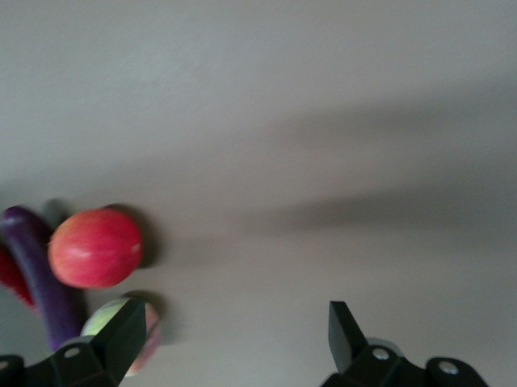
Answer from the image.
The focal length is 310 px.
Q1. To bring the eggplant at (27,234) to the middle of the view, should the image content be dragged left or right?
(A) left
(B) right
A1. B

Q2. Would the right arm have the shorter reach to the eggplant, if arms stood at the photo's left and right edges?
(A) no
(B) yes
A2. A

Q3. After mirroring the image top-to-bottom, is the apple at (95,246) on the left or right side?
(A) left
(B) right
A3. A

